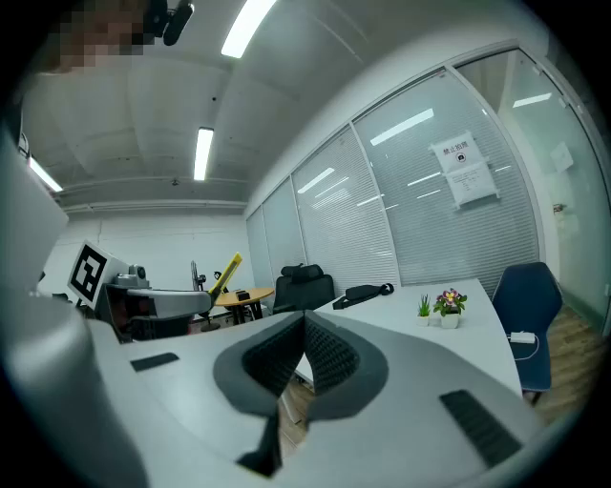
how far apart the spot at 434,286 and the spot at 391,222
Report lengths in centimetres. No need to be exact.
57 cm

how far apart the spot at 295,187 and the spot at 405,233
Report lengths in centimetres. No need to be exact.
149 cm

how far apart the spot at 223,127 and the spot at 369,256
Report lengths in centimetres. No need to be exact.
311 cm

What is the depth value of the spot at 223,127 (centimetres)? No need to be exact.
199 cm

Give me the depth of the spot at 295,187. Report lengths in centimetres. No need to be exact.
193 cm

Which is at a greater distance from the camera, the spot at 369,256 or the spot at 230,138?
the spot at 230,138

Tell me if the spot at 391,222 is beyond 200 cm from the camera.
no

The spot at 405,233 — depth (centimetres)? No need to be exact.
96 cm

